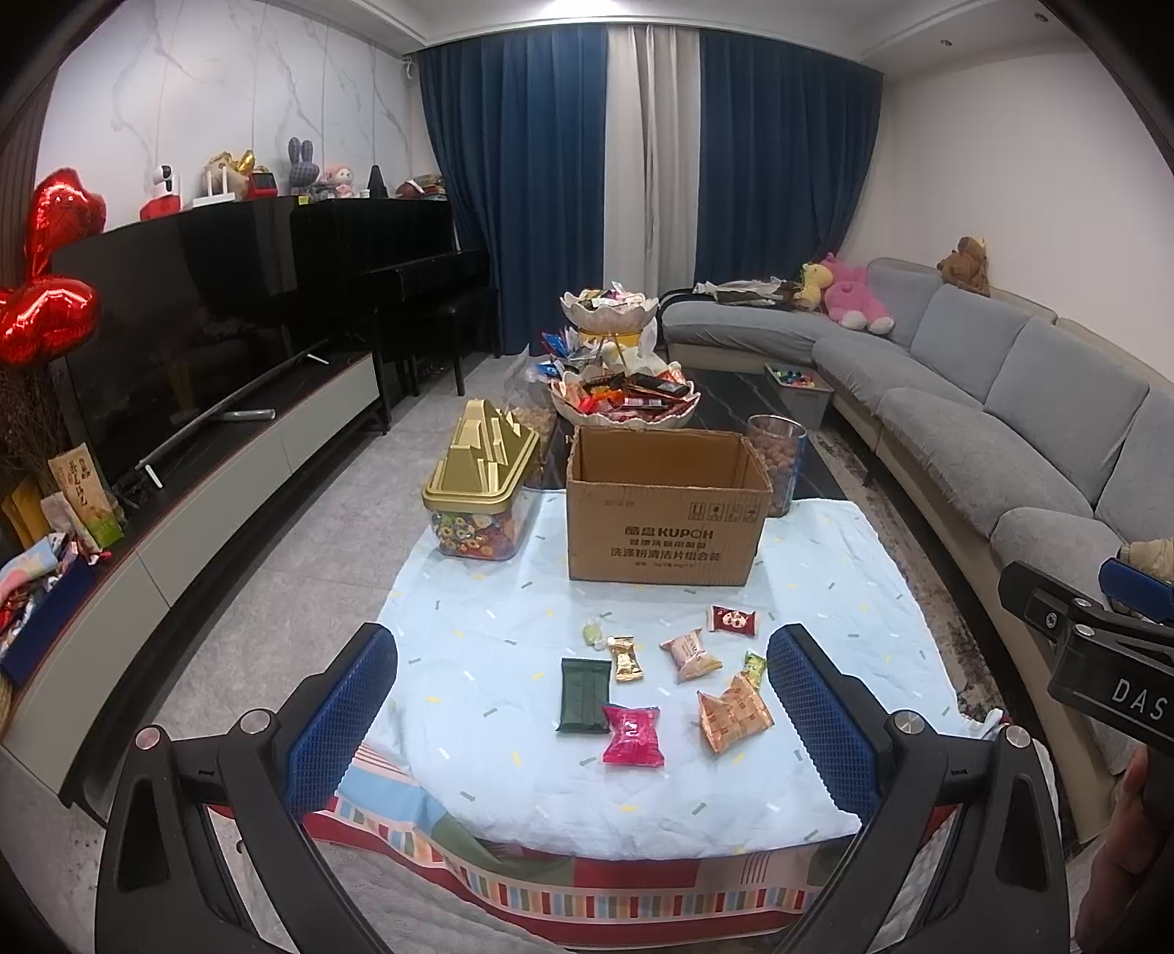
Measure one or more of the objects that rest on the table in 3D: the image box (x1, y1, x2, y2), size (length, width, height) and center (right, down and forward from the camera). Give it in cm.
1. red candy packet: [602, 705, 665, 768], [5.7, 5.3, 2.5], [4.4, 24.0, 36.8] cm
2. gold candy wrapper: [698, 672, 774, 755], [7.0, 6.0, 3.9], [14.1, 22.5, 37.7] cm
3. gold candy wrapper: [661, 628, 722, 682], [5.2, 3.9, 2.7], [11.0, 19.2, 44.4] cm
4. red candy packet: [707, 605, 756, 637], [5.9, 2.6, 1.5], [17.1, 16.9, 49.2] cm

